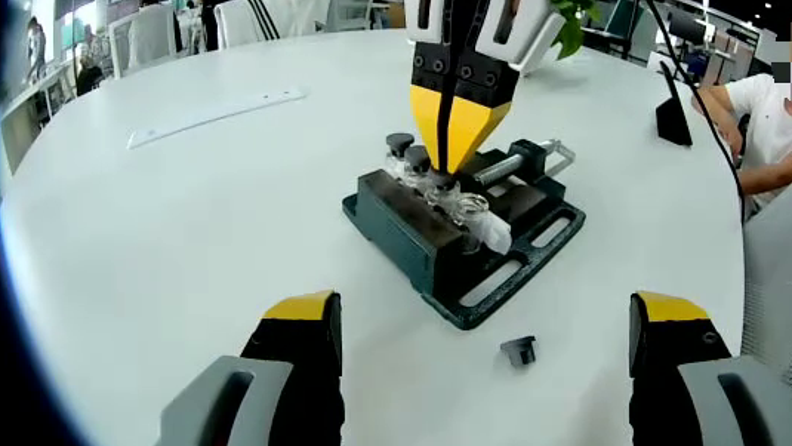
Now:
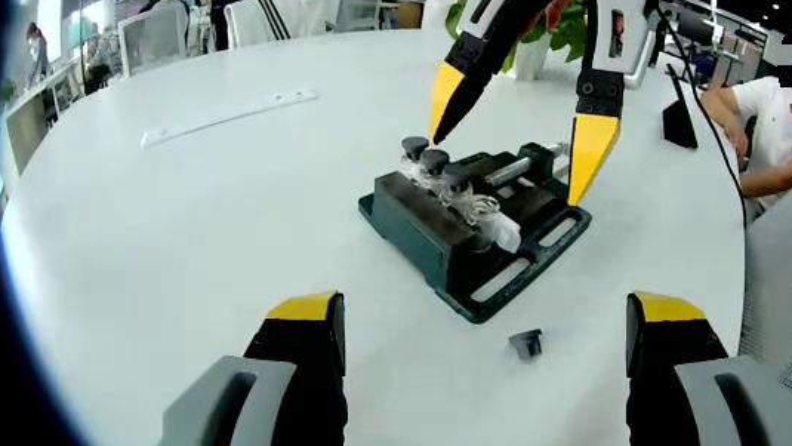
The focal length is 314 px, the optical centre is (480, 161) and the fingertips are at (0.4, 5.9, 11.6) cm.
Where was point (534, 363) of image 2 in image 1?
[528, 370]
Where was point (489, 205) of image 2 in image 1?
[477, 204]
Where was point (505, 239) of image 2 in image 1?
[495, 240]
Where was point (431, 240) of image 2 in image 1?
[416, 242]
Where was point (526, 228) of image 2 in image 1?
[517, 229]
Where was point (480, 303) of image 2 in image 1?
[469, 308]
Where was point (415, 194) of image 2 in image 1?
[400, 194]
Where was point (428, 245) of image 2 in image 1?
[413, 247]
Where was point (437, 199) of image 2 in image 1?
[423, 198]
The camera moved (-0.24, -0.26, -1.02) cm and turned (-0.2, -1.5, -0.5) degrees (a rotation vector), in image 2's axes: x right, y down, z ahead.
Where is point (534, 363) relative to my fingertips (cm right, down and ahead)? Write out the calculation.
Same point in image 1: (528, 370)
Lens distortion: too large to triangulate
Depth by eye ~ 15.1 cm
Right of the camera ~ 3.1 cm
Down from the camera ~ 11.6 cm
Offset = (right, down, depth) - fingertips = (3.1, 11.6, 15.1) - (0.4, 5.9, 11.6) = (2.7, 5.7, 3.5) cm
Would closing now pinch that exact spot? no
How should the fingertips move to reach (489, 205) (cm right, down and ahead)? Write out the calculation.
Same point in image 1: (477, 204)
Lens distortion: small
Without the rotation = (477, 204) rotated by (0.2, 1.5, 0.5) degrees = (485, 203)
Parallax in x = 485 - 489 = -4 px, too small to triangulate
Depth by eye ~ 19.0 cm
Right of the camera = (x - centre x) * depth / focal length = (489 - 480) * 19.0 / 314 = 0.5 cm
Down from the camera = (y - centre y) * depth / focal length = (205 - 161) * 19.0 / 314 = 2.7 cm
Offset = (right, down, depth) - fingertips = (0.5, 2.7, 19.0) - (0.4, 5.9, 11.6) = (0.1, -3.2, 7.4) cm
Would closing now pinch that exact spot? no
